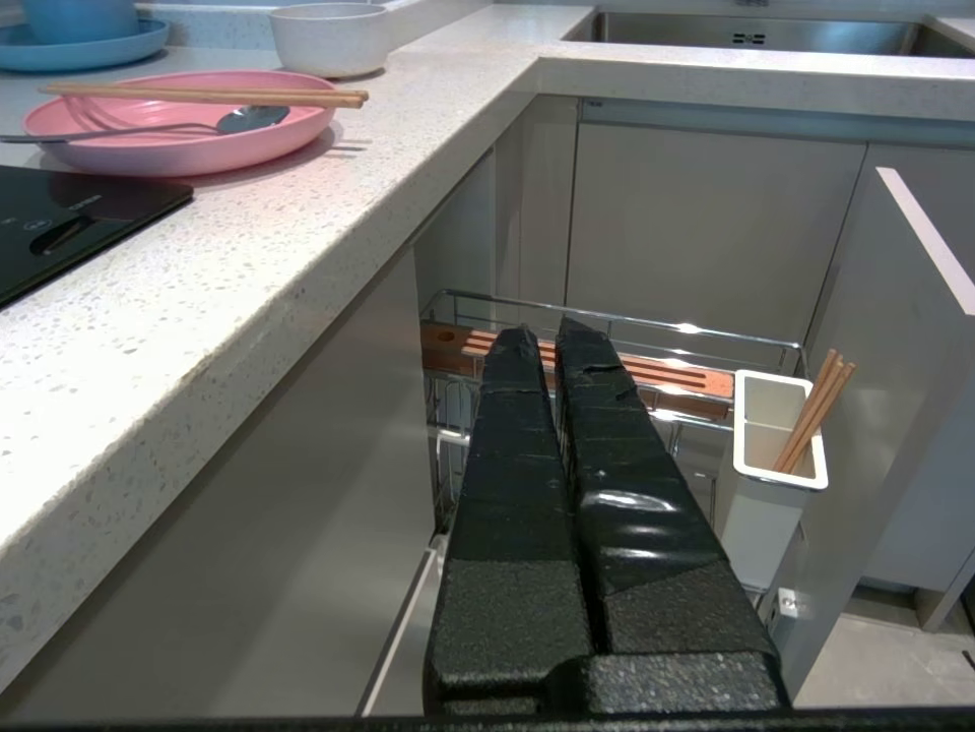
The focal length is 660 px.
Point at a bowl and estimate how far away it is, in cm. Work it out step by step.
Location: (329, 34)
Edges: (275, 43), (389, 36)
Size in pixels = sqrt((389 - 275)**2 + (43 - 36)**2) = 114 px
Actual size ~ 10.6 cm
Distance = focal length * actual size / size in pixels = 660 * 10.6 / 114 = 61.4 cm
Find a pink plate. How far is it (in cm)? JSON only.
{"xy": [157, 154], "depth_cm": 37.1}
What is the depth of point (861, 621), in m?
1.086
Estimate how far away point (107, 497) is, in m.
0.206
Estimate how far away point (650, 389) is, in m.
0.674
